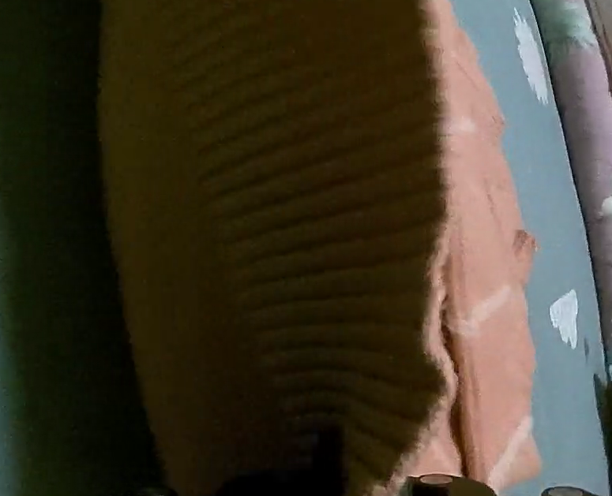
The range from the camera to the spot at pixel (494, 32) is 66.3 cm.
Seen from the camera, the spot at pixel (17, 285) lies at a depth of 16.6 cm.
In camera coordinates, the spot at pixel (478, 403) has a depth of 37.1 cm.
